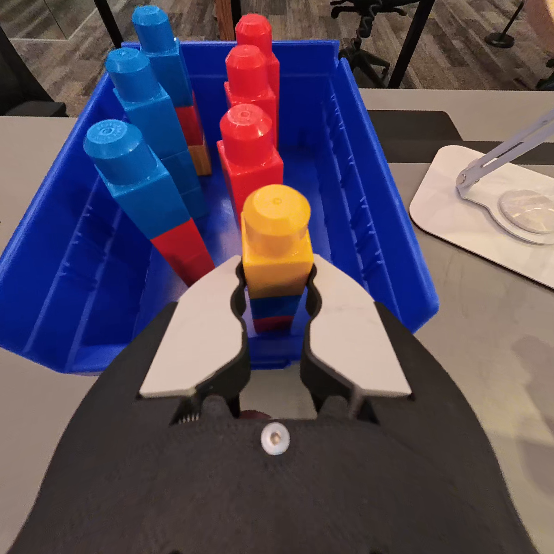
Prompt: I'd like to know which is nearer the camera: the blue bin at (386, 209) or point (244, 134).
Response: Point (244, 134).

Prompt: At what distance from the camera does point (365, 248) appear, in centimeters?
Response: About 17.1 cm.

Prompt: Find the depth of point (302, 44). (in centimeters)
Response: About 22.9 cm.

Prompt: So how far away from us is point (538, 25) in this picture, in centimeters?
Response: About 11.2 cm.

Prompt: Is the camera more than 7.4 cm away from point (164, 147)? True or false?
Response: True.

